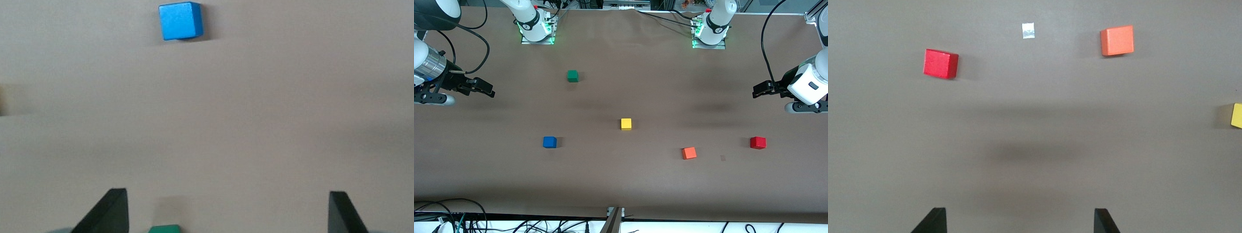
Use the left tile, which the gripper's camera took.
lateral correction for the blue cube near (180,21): left
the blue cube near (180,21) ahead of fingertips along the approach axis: 0.324 meters
